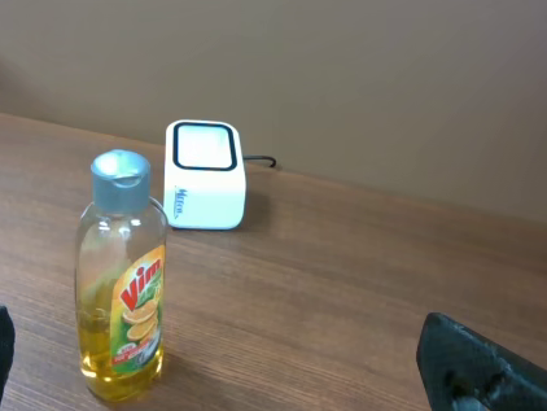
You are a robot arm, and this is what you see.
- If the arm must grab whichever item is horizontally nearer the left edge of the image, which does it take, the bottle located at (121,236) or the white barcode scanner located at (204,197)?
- The bottle
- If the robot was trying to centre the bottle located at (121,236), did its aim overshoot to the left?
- No
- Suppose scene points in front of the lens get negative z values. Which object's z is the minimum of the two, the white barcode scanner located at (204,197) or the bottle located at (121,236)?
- The white barcode scanner
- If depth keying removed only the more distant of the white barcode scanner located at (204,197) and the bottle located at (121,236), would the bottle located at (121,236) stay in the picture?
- Yes
